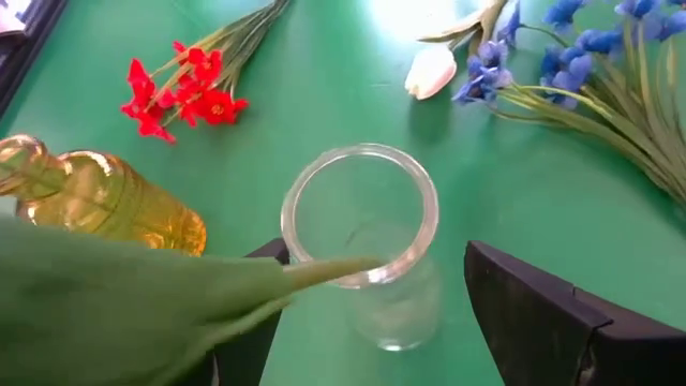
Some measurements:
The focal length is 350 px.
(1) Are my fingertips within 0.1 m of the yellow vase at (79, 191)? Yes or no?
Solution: No.
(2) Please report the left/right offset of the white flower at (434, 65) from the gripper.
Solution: 6.4 cm to the right.
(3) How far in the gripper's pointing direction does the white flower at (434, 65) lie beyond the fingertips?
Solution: 21.8 cm.
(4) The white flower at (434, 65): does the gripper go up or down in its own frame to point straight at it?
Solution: Up.
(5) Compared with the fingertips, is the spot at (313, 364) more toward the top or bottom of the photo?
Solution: Bottom.
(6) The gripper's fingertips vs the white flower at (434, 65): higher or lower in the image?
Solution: Lower.
